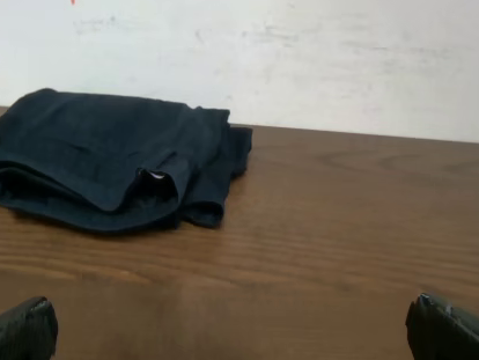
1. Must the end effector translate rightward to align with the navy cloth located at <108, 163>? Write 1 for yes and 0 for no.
0
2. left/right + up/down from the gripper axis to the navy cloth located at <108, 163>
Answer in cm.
14 centimetres to the left, then 9 centimetres down
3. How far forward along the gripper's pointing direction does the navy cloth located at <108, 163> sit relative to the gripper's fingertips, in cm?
31 centimetres
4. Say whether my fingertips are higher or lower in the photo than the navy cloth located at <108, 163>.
lower
